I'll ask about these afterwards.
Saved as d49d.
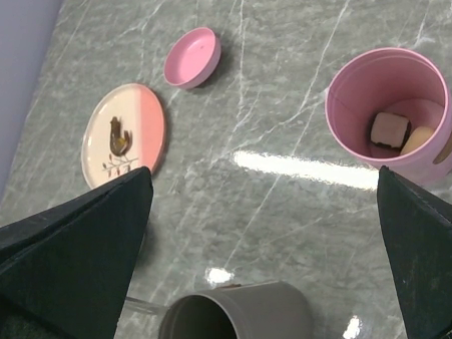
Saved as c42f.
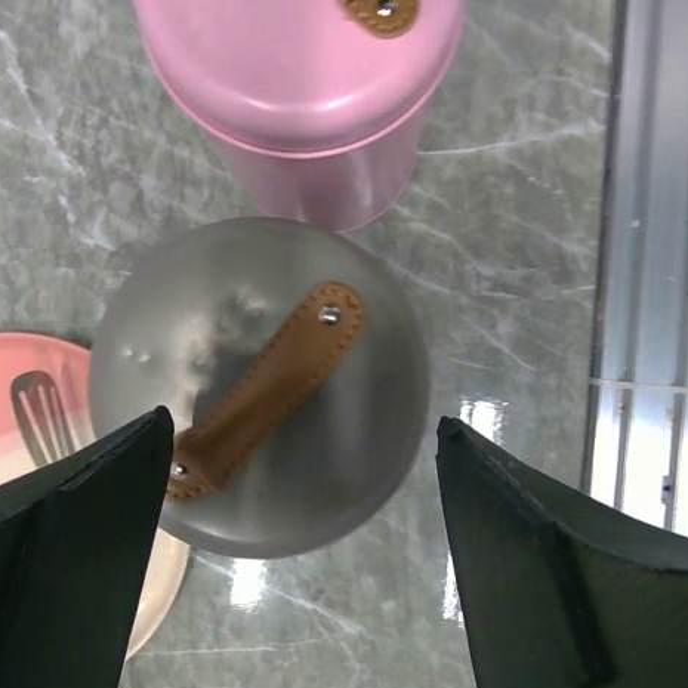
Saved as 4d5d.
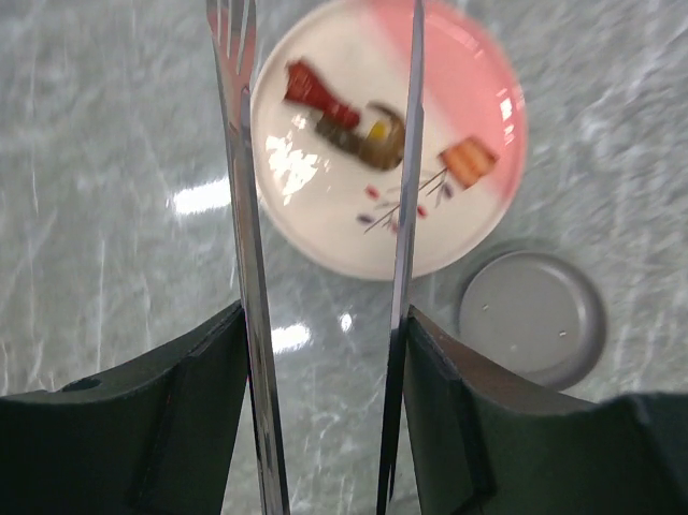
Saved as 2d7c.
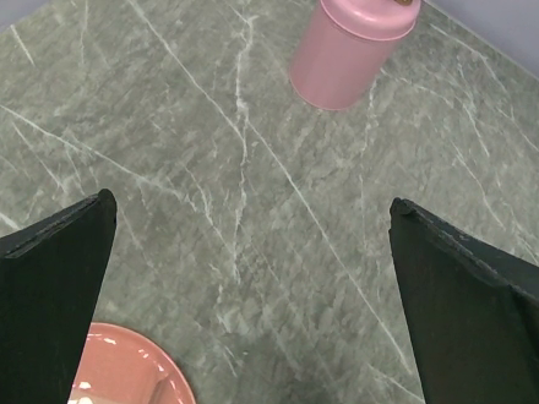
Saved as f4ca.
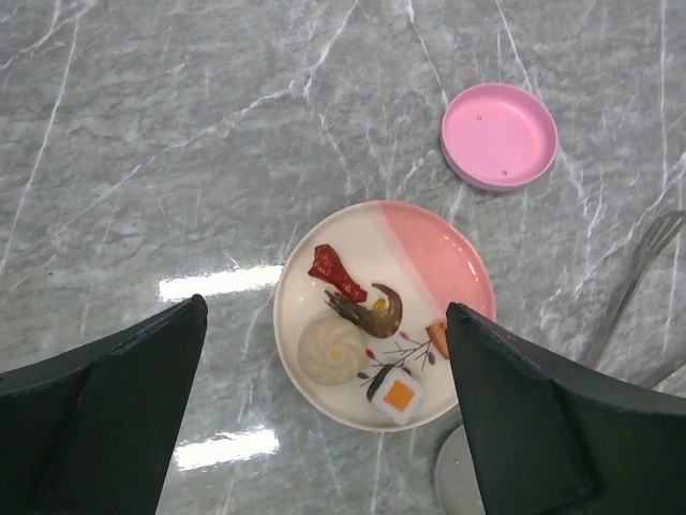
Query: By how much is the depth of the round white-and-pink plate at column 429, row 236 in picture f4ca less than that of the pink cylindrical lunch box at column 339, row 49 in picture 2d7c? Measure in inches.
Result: 5.0 in.
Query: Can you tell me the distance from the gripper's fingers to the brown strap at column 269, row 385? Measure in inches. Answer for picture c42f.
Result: 0.8 in.
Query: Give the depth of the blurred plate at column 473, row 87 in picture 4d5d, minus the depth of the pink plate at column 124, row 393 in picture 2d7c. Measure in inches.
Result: -4.0 in.
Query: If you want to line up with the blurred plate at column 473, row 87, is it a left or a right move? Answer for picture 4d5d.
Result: Right.
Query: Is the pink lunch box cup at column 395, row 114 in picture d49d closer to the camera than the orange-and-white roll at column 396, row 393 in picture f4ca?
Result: No.
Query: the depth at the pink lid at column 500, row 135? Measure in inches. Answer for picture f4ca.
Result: 16.8 in.
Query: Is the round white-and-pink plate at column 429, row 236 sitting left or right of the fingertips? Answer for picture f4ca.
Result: Right.
